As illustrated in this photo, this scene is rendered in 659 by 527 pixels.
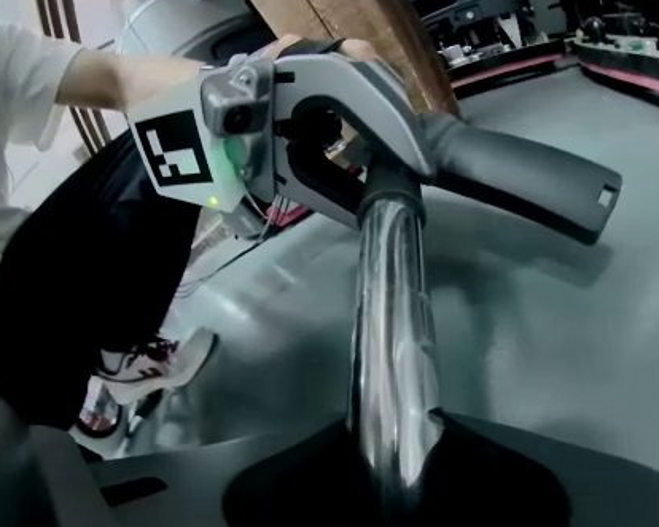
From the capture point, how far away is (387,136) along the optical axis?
12.5cm

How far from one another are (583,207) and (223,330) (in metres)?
0.557

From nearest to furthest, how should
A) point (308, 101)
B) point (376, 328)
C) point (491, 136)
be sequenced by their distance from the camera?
point (376, 328)
point (491, 136)
point (308, 101)

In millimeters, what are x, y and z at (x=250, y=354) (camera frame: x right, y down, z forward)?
(-120, 129, 348)

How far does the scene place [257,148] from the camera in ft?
0.556

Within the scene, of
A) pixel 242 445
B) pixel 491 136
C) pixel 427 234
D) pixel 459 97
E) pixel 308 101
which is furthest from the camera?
pixel 459 97

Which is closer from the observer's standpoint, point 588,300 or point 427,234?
point 588,300

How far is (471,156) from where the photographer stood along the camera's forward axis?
11.9cm

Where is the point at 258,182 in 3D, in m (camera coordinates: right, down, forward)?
(-0.058, -0.065, 0.199)

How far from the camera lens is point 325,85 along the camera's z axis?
4.93 inches

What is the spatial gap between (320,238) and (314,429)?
1.305 feet

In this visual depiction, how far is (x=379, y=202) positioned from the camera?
12.9 centimetres

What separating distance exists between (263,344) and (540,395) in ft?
1.087

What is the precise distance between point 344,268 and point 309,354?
12.5cm

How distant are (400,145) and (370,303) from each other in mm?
89

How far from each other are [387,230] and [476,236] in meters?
0.152

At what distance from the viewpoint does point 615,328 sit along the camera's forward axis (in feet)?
0.251

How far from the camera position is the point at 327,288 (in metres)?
0.325

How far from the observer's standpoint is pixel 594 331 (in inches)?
3.40

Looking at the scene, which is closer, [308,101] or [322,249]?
[308,101]

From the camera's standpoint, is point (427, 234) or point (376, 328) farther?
point (427, 234)

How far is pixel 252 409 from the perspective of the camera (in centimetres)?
26.2

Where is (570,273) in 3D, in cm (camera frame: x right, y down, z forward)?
(17.6, 0.2, 12.1)
